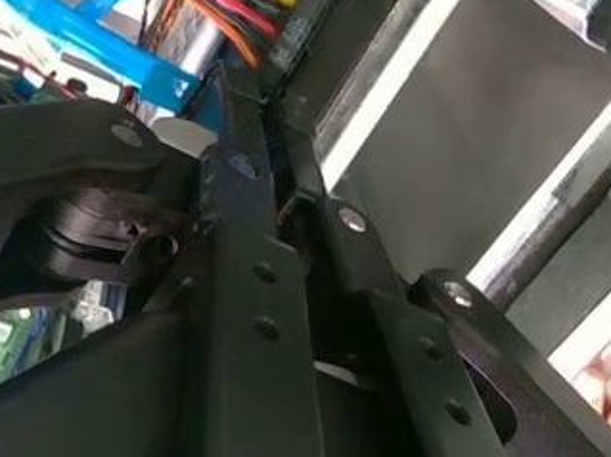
Distance of point [136, 425] from the lens? Tell me briefly.
=> 7.4 centimeters.
Distance of point [112, 197] from the lens? Tell me briefly.
=> 10.7 centimeters.
Distance of point [146, 417] from the lens? Tell me briefly.
=> 7.5 centimeters.
Distance of point [508, 152] from the lens? Tell me briefly.
=> 21.0 centimeters.
